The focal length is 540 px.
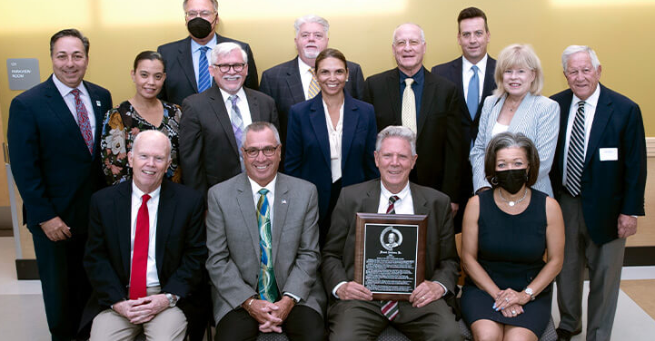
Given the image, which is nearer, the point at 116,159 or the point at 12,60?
the point at 116,159

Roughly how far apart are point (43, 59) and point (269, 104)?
102 inches

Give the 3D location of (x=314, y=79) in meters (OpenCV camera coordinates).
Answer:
(-0.09, -0.66, 3.88)

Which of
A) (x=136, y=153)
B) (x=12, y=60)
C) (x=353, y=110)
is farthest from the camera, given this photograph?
(x=12, y=60)

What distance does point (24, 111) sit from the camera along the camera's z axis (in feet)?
10.5

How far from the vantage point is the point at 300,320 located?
2886 millimetres

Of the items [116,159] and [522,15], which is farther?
[522,15]

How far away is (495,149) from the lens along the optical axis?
3015 millimetres

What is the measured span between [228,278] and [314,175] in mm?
929

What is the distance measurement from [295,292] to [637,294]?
3.24 meters

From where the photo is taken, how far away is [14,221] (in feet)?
16.6

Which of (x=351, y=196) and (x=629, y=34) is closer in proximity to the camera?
(x=351, y=196)

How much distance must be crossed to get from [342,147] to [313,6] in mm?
1904

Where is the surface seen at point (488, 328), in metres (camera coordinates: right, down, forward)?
(0.84, 0.83, 2.85)

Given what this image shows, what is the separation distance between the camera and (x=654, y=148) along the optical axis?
5044 millimetres

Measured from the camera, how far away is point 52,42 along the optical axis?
11.0ft

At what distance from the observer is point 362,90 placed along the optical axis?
13.0 ft

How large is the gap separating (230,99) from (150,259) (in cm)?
117

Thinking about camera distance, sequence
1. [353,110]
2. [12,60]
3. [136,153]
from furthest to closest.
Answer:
[12,60]
[353,110]
[136,153]

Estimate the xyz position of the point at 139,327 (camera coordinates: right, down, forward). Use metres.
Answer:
(-1.02, 0.85, 2.90)

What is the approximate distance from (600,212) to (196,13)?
3.10 m

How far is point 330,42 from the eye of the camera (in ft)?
16.0

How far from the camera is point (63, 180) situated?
10.8ft
